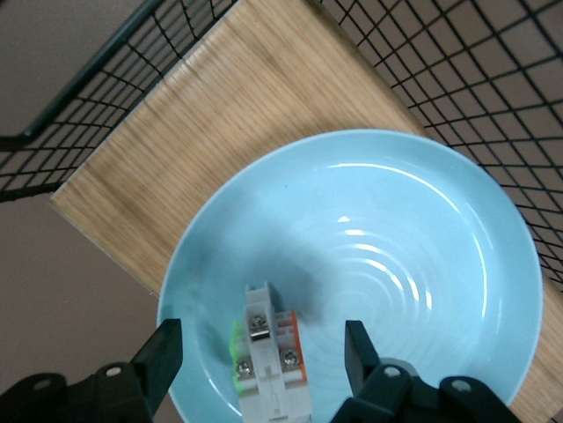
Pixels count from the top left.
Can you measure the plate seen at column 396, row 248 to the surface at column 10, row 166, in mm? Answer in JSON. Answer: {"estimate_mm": 329}
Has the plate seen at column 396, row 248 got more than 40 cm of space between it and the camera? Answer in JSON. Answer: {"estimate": false}
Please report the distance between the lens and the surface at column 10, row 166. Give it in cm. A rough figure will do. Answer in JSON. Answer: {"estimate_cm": 30}
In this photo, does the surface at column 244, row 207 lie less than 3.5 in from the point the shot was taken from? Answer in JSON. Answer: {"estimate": false}
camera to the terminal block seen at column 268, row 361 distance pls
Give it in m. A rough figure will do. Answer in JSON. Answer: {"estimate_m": 0.14}
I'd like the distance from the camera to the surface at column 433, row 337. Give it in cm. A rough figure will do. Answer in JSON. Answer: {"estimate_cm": 18}
